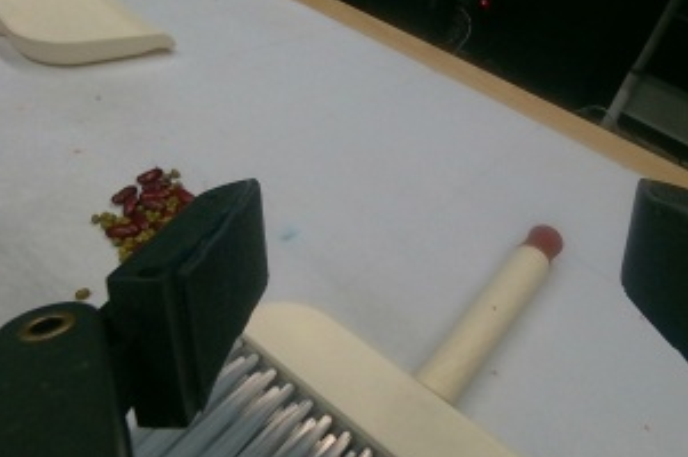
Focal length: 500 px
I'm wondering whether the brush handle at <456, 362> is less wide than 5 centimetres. yes
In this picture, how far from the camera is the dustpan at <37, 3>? around 42.1 centimetres
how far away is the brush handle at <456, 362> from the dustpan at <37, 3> around 46.0 centimetres
